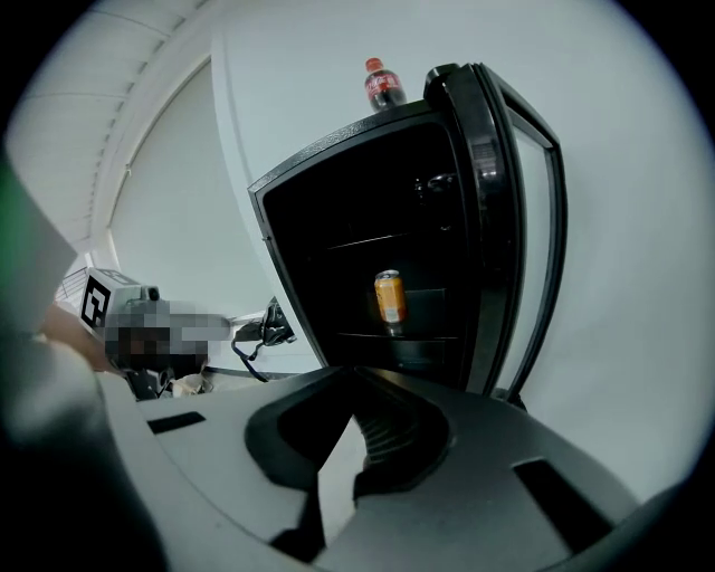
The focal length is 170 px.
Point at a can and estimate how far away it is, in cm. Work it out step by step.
Position in the image: (388, 283)
Opposite edges: (385, 270), (396, 322)
Span in pixels = sqrt((396 - 385)^2 + (322 - 270)^2) = 53 px
Physical span ≈ 12.5 cm
Distance = focal length * physical span / span in pixels = 170 * 12.5 / 53 = 40.1 cm
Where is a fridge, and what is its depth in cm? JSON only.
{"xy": [442, 189], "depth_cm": 20.5}
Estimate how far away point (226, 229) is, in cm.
76.4
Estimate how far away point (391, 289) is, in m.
0.37
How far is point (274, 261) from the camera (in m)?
0.34
